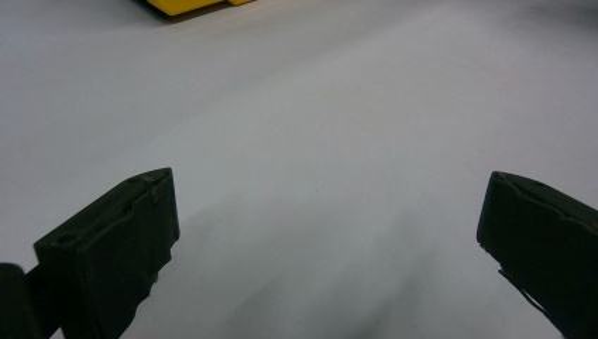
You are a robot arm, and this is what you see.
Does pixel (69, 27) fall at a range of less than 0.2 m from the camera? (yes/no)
no
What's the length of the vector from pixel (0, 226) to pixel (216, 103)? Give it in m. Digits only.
0.124
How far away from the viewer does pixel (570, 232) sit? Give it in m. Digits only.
0.062
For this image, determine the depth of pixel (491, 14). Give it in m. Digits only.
0.325
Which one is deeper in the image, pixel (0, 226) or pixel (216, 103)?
pixel (216, 103)
